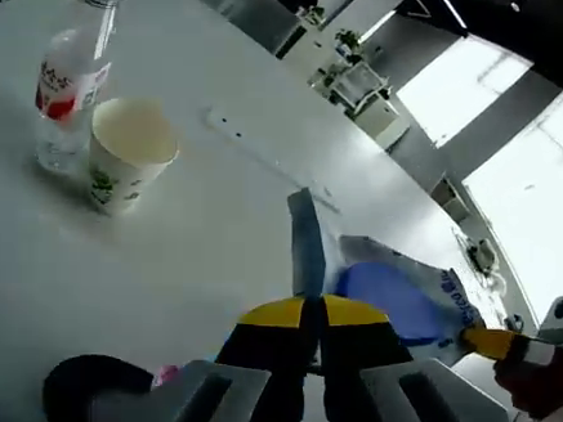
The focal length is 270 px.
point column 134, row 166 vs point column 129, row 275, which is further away It's point column 129, row 275.
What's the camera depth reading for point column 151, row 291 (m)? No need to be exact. Estimated at 0.2 m.
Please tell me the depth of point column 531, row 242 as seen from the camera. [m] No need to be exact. The depth is 1.5 m.
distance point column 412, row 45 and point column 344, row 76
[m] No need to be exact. It comes to 2.6 m.
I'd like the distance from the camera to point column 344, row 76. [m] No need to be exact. About 2.8 m from the camera.
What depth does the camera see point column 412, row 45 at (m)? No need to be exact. I'd say 4.0 m.
